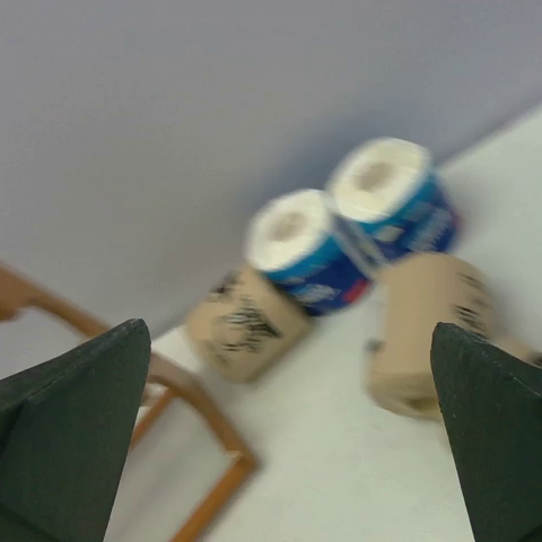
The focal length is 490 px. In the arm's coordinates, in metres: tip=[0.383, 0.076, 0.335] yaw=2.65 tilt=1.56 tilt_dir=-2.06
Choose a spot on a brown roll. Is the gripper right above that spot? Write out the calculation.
Brown roll: at (247, 322)
Spot straight below the gripper: (530, 528)
Error right in the picture ≈ -0.217 m
Error up in the picture ≈ 0.215 m
Picture right, in the arm's axes = (cos(yaw), sin(yaw)) = (cos(2.65), sin(2.65)) = (-0.882, 0.472)
Picture up, in the arm's axes = (-sin(yaw), cos(yaw)) = (-0.472, -0.882)
Move = error right × picture right + error up × picture up = -0.217 × (-0.882, 0.472) + 0.215 × (-0.472, -0.882) = (0.090, -0.292) m
New position = tip + move = (0.383, 0.076) + (0.090, -0.292) = (0.473, -0.216) m
Distance to move = √(0.090² + (-0.292)²) = 0.306 m
Lined up (within 0.02 m)? 0.306 ≥ 0.02, so no
